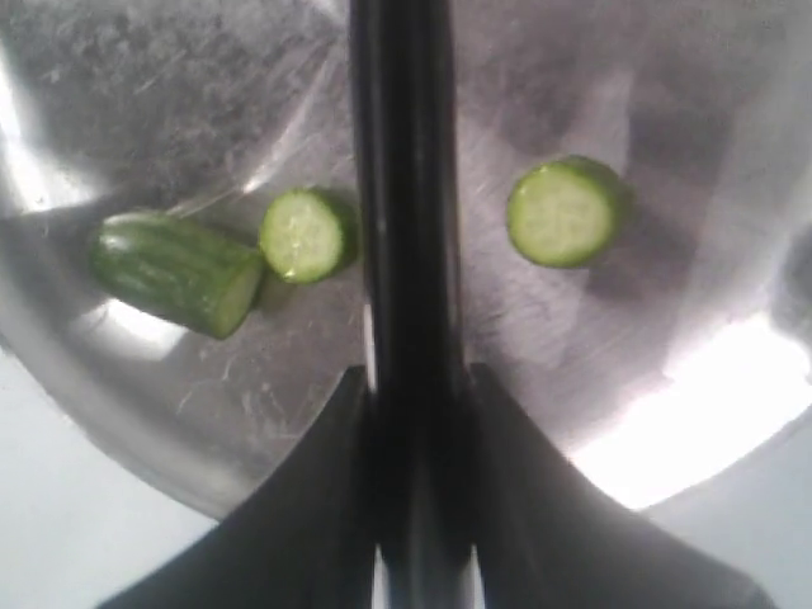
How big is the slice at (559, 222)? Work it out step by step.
Physical size ≈ 2.5 cm
Edge pixels: (539, 263), (591, 160)
Size in the image = √((591 − 539)² + (263 − 160)²) = 115 px
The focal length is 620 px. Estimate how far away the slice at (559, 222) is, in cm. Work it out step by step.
Depth = focal length × physical size ÷ size in the image = 620 × 2.5 ÷ 115 = 13.5 cm
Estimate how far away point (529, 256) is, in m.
0.131
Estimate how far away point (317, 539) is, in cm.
6.9
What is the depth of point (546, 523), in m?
0.068
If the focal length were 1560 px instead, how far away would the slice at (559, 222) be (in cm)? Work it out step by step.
Depth = focal length × physical size ÷ size in the image = 1560 × 2.5 ÷ 115 = 33.9 cm
